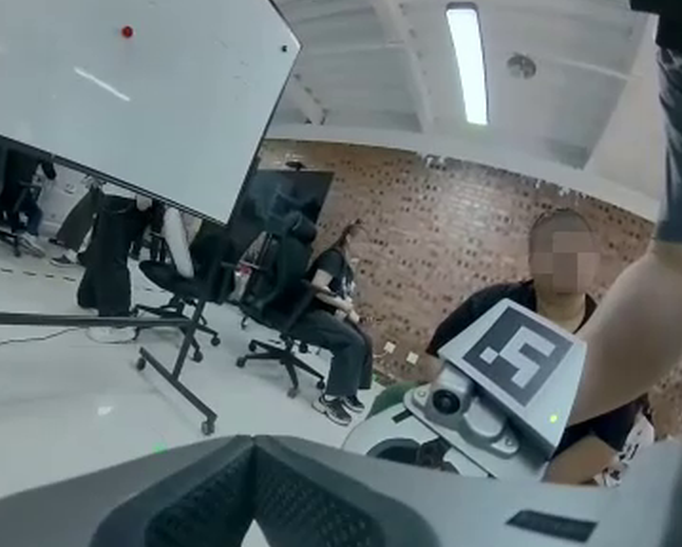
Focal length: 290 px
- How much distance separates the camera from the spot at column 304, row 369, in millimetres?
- Roughly 2351 mm from the viewpoint.
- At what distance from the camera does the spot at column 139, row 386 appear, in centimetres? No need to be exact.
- The camera is 115 cm from the spot at column 139, row 386.
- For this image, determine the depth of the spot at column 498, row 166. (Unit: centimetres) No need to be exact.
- It's roughly 336 cm from the lens.
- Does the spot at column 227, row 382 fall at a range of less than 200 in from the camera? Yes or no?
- Yes.
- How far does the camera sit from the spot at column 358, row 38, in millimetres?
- That's 2685 mm.
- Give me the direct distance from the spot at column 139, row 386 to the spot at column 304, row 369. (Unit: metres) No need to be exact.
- About 1.41 m apart.
